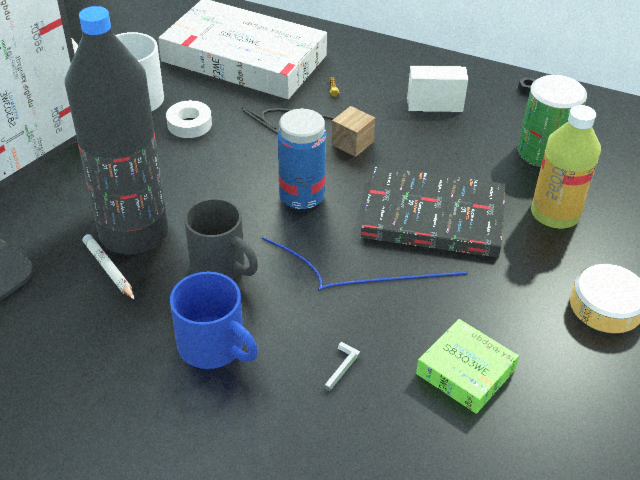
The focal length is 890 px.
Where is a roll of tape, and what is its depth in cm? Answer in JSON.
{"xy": [191, 125], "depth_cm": 126.4}
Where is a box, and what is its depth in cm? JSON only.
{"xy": [437, 88], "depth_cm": 129.8}
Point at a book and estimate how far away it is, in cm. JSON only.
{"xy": [435, 211], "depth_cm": 114.3}
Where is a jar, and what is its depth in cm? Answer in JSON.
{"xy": [301, 158], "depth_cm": 110.3}
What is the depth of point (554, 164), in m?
1.093
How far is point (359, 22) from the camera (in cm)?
172.5
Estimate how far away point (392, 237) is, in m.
1.124
